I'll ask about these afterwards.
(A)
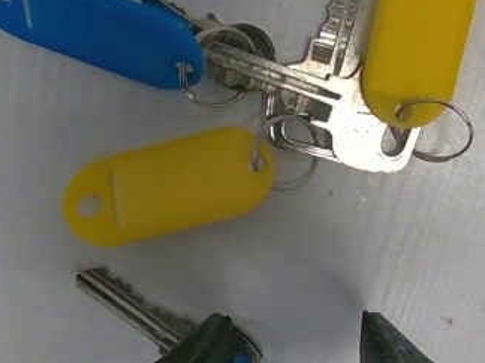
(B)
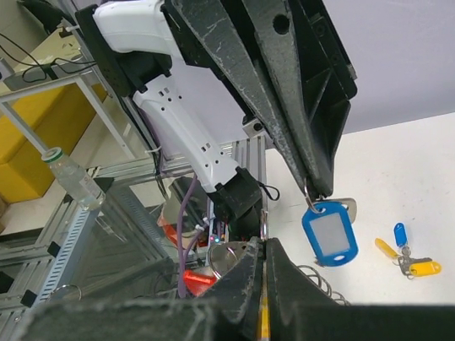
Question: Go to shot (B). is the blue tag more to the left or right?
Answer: right

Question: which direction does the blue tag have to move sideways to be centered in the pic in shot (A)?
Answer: right

